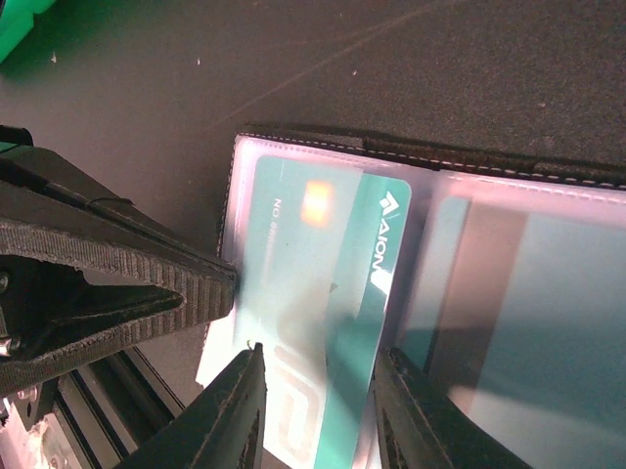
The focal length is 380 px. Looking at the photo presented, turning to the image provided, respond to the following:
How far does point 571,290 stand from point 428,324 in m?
0.030

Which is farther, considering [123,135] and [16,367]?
[123,135]

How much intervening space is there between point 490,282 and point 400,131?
0.154ft

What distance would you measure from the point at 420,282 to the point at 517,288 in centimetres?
2.1

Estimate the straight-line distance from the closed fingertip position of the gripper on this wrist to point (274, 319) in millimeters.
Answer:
26

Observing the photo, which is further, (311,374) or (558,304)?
(311,374)

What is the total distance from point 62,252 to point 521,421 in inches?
4.61

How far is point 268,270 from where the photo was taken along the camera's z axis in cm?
11.8

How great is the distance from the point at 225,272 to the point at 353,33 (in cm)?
8.3

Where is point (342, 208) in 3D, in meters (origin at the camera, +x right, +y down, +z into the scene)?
(0.009, -0.007, 0.101)

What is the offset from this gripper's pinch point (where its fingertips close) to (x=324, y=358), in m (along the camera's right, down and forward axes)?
(0.001, 0.000, 0.009)

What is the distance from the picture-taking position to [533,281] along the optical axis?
0.077 meters

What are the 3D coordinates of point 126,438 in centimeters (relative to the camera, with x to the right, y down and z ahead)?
(-9.2, 10.3, 19.2)

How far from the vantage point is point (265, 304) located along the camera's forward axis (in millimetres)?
118

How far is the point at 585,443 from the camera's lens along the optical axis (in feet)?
0.235

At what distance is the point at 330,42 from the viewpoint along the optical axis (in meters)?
0.119

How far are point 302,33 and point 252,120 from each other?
1.33 inches

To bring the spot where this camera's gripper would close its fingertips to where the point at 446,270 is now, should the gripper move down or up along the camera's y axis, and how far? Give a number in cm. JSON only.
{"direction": "up", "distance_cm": 2.5}

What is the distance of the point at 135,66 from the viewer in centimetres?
18.9

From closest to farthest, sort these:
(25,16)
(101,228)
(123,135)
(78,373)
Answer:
(101,228) < (123,135) < (78,373) < (25,16)

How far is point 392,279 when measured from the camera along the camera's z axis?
0.092 m

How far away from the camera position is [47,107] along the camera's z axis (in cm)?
25.8

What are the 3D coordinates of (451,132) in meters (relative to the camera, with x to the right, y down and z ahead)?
(0.036, -0.026, 0.097)

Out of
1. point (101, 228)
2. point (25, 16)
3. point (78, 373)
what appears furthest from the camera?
point (25, 16)

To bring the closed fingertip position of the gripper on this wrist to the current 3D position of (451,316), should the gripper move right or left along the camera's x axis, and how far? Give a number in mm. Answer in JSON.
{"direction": "right", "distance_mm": 30}

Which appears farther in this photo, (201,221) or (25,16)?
(25,16)

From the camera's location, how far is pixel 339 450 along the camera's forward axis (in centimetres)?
10.2
